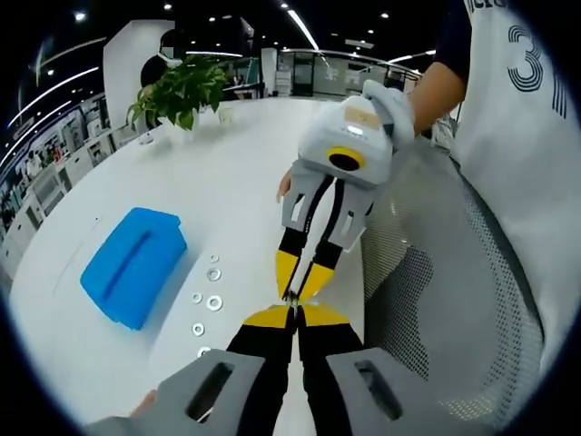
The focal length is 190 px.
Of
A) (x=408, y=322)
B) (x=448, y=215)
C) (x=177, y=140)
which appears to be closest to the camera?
(x=408, y=322)

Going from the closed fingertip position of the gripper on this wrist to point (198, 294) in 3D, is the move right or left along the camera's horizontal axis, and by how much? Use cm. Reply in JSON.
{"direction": "left", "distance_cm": 12.2}

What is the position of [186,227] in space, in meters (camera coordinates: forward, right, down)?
(0.290, -0.181, 0.015)

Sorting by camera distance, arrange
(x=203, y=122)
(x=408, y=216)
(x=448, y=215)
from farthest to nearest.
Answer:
1. (x=203, y=122)
2. (x=408, y=216)
3. (x=448, y=215)

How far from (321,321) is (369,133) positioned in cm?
11.7

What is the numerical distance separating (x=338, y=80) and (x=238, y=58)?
3.05 meters

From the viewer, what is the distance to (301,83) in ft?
15.62

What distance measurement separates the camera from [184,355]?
144mm

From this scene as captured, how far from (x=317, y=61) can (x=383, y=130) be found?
20.343 ft

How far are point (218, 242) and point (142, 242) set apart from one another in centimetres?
14.7

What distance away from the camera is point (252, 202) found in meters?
0.34

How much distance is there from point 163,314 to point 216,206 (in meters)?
0.21

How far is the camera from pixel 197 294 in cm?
20.5

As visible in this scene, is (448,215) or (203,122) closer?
(448,215)

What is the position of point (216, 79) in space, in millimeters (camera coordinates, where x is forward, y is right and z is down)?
(506, -272, -495)

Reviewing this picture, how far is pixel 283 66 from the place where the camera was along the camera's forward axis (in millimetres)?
4437

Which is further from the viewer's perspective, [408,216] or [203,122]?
[203,122]

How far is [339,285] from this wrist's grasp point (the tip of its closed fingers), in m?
0.12

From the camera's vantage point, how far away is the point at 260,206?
0.34m

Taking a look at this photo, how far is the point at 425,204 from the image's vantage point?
23.4 cm

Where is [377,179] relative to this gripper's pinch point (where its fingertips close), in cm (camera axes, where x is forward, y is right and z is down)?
(2.4, 6.3, -9.0)

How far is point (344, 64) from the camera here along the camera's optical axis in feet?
13.66

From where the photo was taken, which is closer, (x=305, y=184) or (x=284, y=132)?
(x=305, y=184)

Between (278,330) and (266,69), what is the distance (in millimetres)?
6552

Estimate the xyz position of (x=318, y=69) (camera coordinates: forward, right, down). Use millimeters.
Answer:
(4402, 750, -4459)

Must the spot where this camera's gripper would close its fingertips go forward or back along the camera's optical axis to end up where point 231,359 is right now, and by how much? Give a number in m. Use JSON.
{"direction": "back", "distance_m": 0.065}

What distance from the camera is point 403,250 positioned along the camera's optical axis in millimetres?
250
